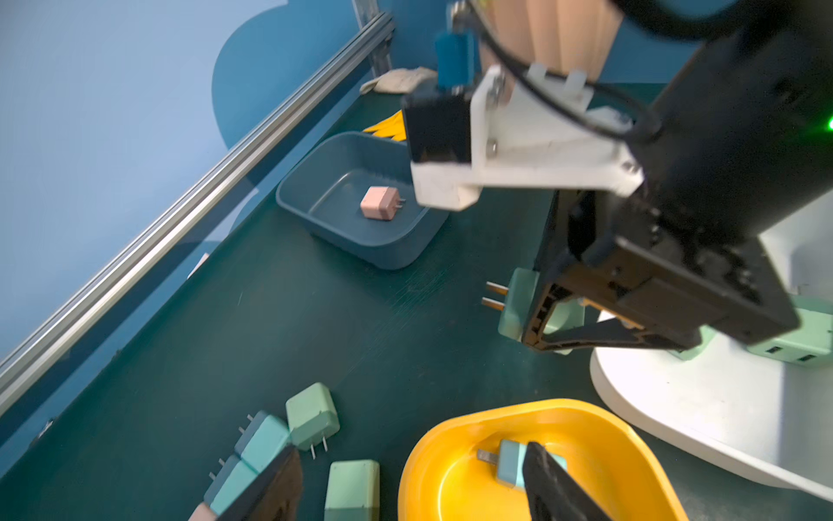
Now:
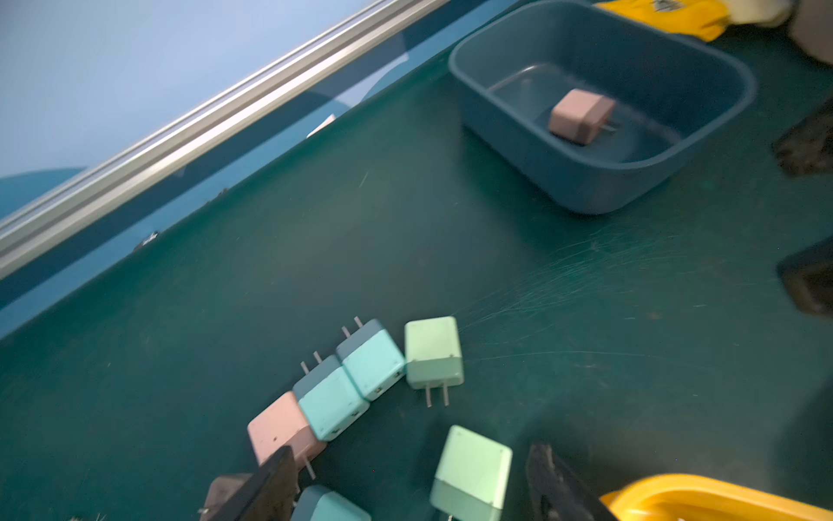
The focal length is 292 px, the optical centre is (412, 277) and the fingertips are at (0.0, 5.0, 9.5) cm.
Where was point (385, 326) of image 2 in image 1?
[269, 412]
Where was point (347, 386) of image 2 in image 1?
[247, 473]
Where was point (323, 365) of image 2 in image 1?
[226, 465]
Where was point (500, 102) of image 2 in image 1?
[315, 220]
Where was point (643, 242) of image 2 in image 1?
[437, 274]
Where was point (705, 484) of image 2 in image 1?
[453, 421]
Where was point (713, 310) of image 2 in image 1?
[483, 303]
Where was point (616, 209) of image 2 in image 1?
[415, 259]
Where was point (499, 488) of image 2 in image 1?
[368, 492]
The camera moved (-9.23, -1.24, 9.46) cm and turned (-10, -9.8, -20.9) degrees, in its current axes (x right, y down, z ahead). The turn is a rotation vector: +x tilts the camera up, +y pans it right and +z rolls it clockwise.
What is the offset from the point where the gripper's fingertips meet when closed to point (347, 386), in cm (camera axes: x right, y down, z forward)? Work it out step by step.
In image 1: (247, 473)
Lens distortion: small
With the camera's turn undone = (247, 473) rotated by (10, 9.8, 20.9) degrees = (276, 344)
Disparity in x = 276 - 347 = -71 px
Pixels from centre = 276 - 412 = -136 px
Depth = (focal length * move right - pixels from centre * move ahead) / disparity = (292 * (-9.23) - (-136) * 9.46) / (-71) = (-2695.16 - (-1286.56)) / (-71) = -1408.6 / (-71) = 19.8 cm
Right of the camera ≈ -4.4 cm
Down from the camera ≈ 6.9 cm
From the fingertips = (right, down, depth) - fingertips = (-4.4, 6.9, 19.8) - (0.0, 5.0, 9.5) = (-4.4, 1.9, 10.3) cm
Between the fingers? no
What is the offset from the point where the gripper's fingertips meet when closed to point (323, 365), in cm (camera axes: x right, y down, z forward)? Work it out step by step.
In image 1: (226, 465)
Lens distortion: small
With the camera's turn undone = (226, 465) rotated by (10, 9.8, 20.9) degrees = (262, 331)
Disparity in x = 262 - 323 = -61 px
Pixels from centre = 262 - 412 = -150 px
Depth = (focal length * move right - pixels from centre * move ahead) / disparity = (292 * (-9.23) - (-150) * 9.46) / (-61) = (-2695.16 - (-1419)) / (-61) = -1276.16 / (-61) = 20.9 cm
Right of the camera ≈ -6.3 cm
Down from the camera ≈ 5.9 cm
From the fingertips = (right, down, depth) - fingertips = (-6.3, 5.9, 20.9) - (0.0, 5.0, 9.5) = (-6.3, 0.9, 11.4) cm
Between the fingers? no
